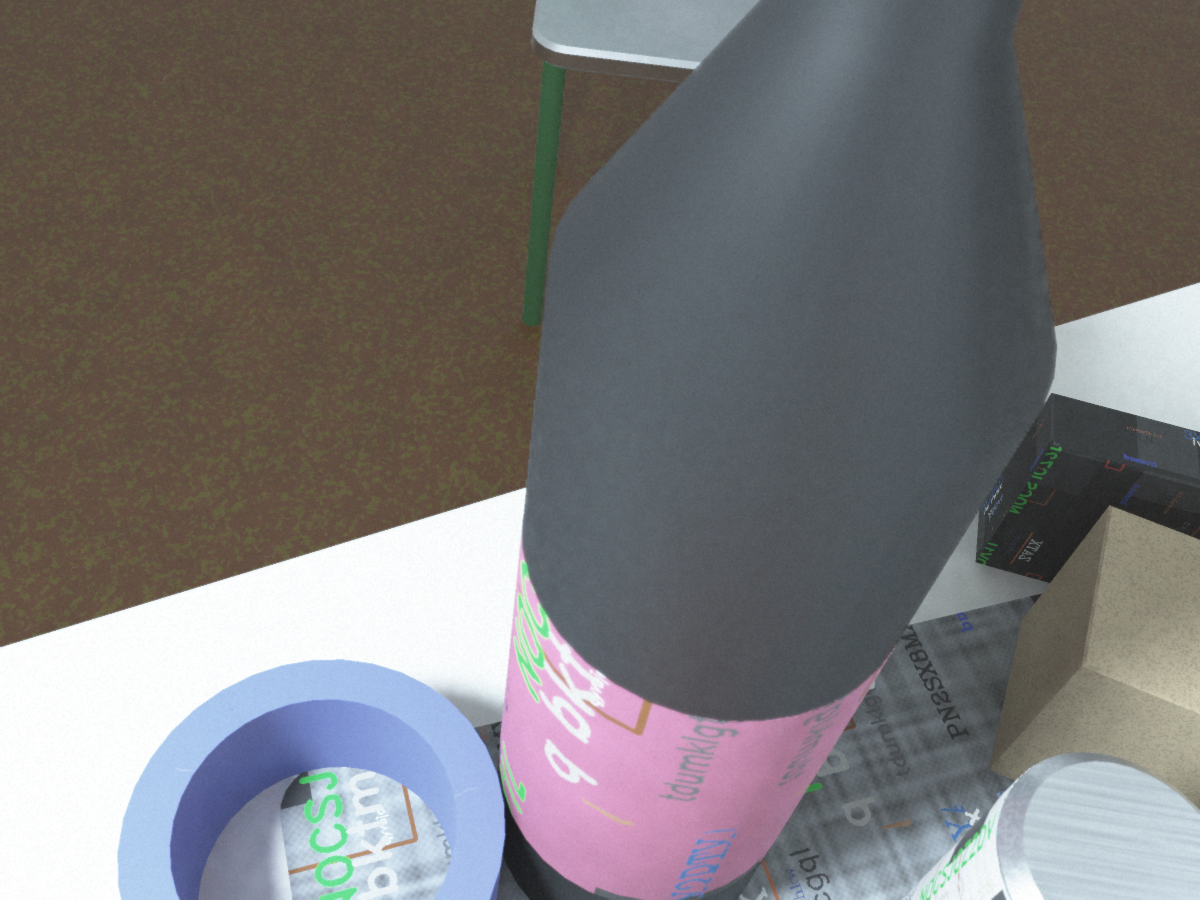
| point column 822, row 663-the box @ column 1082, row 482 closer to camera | point column 822, row 663 |
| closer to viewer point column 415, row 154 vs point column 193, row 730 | point column 193, row 730 |
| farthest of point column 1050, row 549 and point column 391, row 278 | point column 391, row 278 |
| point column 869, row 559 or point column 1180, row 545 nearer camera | point column 869, row 559 |
